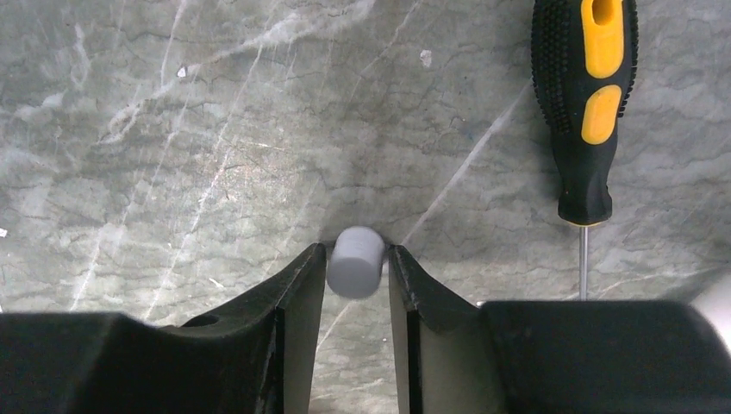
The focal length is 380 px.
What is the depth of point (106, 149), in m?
0.132
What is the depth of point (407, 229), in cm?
15.0
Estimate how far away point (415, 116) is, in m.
0.129
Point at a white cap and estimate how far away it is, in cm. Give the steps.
Location: (356, 260)
Endpoints: (350, 297), (361, 227)
Apparent span = √((361 - 350)² + (297 - 227)²) = 71 px
Actual span ≈ 2.7 cm
Distance from the camera = focal length × actual span / apparent span = 380 × 2.7 / 71 = 14.5 cm
